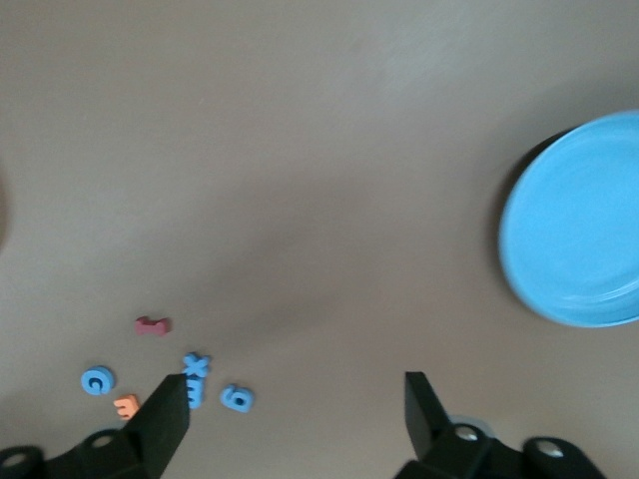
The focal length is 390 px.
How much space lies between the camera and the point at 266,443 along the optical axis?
17.54 inches

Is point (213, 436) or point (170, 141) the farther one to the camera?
point (213, 436)

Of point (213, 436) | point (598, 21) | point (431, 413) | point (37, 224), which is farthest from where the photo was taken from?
point (213, 436)

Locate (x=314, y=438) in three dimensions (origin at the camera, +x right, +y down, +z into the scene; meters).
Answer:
(-0.009, 0.227, 0.442)

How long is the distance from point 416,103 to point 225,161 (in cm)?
18.3

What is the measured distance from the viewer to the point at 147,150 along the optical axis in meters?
0.36

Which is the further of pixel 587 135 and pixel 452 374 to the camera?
pixel 452 374

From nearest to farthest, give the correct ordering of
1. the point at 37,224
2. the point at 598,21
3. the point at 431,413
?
the point at 431,413, the point at 598,21, the point at 37,224

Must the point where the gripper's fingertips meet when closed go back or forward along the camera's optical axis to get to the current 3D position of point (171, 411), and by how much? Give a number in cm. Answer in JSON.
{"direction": "back", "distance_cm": 3.1}

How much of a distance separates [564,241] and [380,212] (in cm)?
18.0

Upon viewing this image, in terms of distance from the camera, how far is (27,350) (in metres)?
0.42

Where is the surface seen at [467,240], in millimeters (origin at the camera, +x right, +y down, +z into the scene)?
(143, 0, 377)

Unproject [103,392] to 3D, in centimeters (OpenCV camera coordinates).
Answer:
(-24.1, 16.8, 42.3)

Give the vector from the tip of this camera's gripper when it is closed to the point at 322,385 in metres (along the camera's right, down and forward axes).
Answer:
(0.012, 0.099, 0.259)

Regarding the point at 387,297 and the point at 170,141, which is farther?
the point at 387,297

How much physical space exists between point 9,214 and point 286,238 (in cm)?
27.6

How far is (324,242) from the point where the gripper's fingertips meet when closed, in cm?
22.5

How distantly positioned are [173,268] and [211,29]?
0.744ft

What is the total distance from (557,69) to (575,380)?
0.32 metres

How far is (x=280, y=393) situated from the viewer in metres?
0.43

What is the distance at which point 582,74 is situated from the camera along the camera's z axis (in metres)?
0.34

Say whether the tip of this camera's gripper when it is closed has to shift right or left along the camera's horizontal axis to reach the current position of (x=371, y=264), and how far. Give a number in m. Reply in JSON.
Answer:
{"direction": "right", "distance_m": 0.061}

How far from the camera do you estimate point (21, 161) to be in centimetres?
36.7

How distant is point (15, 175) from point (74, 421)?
0.28 m

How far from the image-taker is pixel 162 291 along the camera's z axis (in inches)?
15.64

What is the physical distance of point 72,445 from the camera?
1.487 ft

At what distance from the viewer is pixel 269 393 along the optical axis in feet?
1.40
